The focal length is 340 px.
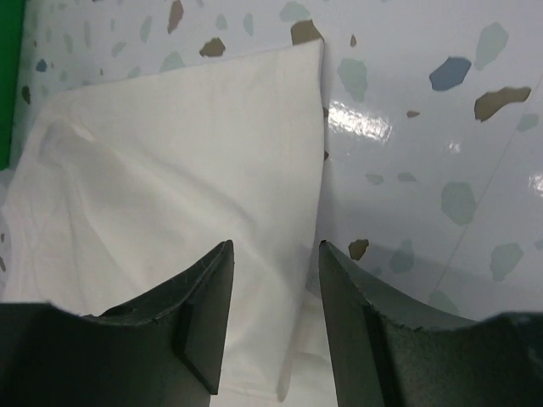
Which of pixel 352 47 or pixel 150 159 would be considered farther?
pixel 150 159

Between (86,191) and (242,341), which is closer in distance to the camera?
(242,341)

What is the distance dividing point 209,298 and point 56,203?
27.5 cm

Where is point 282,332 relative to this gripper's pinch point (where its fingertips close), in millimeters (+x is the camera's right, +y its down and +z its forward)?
(3, 48, 26)

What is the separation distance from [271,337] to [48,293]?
27.3cm

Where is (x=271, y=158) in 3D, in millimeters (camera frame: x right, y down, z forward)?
(-4, -28, 185)

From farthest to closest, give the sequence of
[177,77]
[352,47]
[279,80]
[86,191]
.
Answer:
[86,191], [177,77], [279,80], [352,47]

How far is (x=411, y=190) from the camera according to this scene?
0.150 m

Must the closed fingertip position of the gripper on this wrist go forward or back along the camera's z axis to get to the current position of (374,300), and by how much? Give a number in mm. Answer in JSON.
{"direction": "back", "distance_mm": 68}

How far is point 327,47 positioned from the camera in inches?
6.39

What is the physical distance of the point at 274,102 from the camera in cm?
18.0

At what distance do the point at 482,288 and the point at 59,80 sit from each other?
1.122ft

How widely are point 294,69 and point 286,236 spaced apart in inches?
3.47

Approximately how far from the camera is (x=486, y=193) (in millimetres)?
135

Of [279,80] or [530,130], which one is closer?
[530,130]

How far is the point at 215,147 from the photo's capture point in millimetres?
204

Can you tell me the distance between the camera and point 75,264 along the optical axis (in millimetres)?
296

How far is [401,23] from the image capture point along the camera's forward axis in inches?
5.68

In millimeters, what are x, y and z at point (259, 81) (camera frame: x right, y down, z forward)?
(-11, -70, 183)

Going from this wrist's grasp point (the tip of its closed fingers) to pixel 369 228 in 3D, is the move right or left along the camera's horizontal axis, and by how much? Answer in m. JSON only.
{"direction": "right", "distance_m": 0.045}

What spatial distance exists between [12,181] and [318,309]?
351 millimetres

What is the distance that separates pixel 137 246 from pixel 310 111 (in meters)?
0.158

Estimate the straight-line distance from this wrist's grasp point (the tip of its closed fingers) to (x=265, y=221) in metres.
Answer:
0.044

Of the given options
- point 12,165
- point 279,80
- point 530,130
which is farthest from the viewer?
point 12,165

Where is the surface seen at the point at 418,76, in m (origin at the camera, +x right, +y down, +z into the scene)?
(0.061, -0.057, 0.143)

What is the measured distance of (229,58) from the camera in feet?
0.628

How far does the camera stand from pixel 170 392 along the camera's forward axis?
0.232 ft
